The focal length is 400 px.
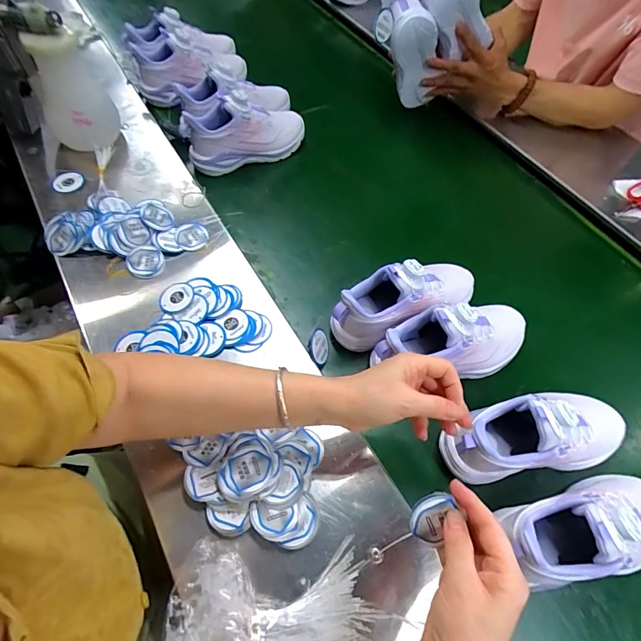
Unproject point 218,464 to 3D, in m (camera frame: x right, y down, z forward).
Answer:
(-0.107, 0.152, 0.416)

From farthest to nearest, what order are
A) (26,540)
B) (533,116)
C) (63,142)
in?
(533,116), (63,142), (26,540)

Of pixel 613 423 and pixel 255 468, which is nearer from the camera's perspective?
pixel 255 468

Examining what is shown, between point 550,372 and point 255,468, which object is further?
point 550,372

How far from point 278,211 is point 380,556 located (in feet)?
1.658

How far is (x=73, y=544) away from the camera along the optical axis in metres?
0.286

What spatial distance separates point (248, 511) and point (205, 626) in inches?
3.79

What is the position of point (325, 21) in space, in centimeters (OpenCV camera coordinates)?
(1.3, -69.9, 92.4)

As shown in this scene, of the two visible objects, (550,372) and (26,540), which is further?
(550,372)

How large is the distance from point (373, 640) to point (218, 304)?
1.306 feet

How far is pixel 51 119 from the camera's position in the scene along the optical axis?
0.626 m

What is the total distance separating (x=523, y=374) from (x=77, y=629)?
1.840 feet

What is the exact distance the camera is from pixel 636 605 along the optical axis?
410mm

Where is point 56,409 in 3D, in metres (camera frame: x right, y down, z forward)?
(-0.182, 0.062, 0.273)

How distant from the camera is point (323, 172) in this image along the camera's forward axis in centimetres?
70.1

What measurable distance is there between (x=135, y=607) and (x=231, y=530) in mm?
96

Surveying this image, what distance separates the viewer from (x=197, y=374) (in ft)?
1.181

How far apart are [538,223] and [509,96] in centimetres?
24.8

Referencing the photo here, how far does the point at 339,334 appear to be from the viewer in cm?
52.1

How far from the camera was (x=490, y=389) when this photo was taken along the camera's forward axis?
0.537m

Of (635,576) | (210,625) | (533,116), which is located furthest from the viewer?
(533,116)

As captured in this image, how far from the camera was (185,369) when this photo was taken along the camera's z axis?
1.191 ft

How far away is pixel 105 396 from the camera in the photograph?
32.3 cm
